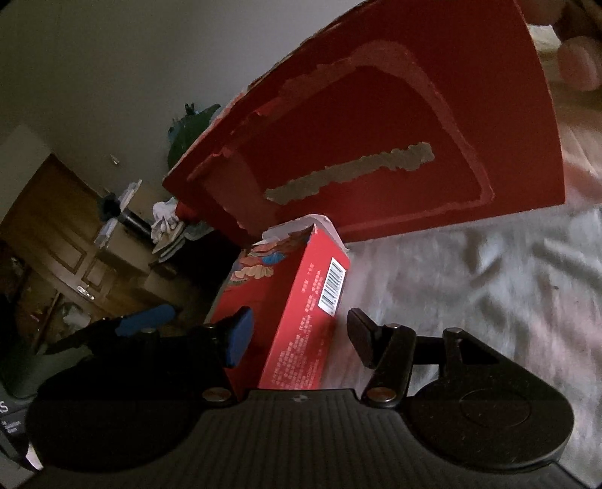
[request] What's the as-the-crow-flies distance from the surface at [91, 293] to the surface at [284, 196]?
(A) 249.6 cm (B) 52.5 cm (C) 114.5 cm (D) 24.1 cm
[reply] (A) 249.6 cm
[request] In terms of distance to the camera, which is greater: the surface at [285, 147] or the surface at [199, 48]?
(A) the surface at [199, 48] (B) the surface at [285, 147]
[reply] (A) the surface at [199, 48]
[request] For the surface at [120, 182] and the surface at [91, 293], whose distance to the camera is larger?
(A) the surface at [91, 293] (B) the surface at [120, 182]
[reply] (A) the surface at [91, 293]
